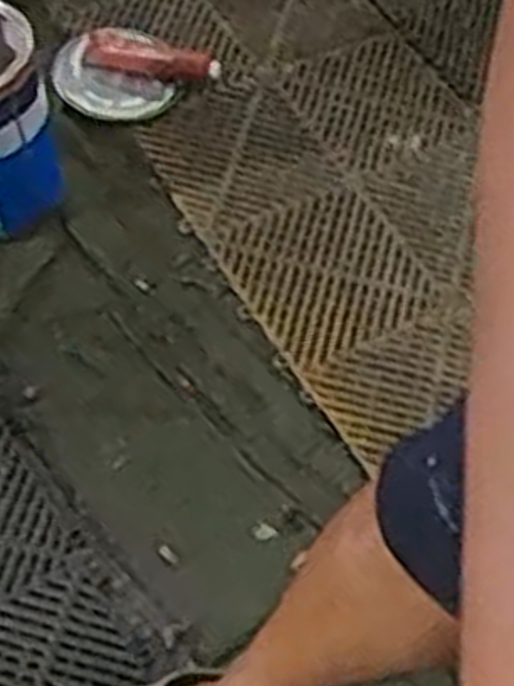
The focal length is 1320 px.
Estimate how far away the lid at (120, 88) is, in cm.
160.0
